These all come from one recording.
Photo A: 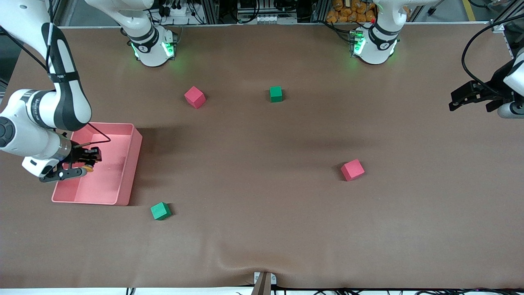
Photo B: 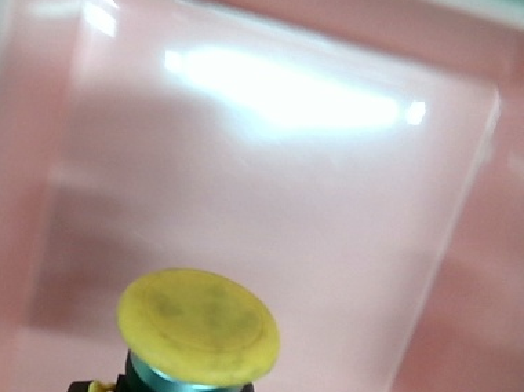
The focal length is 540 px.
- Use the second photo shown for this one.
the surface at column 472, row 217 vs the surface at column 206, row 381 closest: The surface at column 206, row 381
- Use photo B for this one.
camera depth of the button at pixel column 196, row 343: 0.121 metres
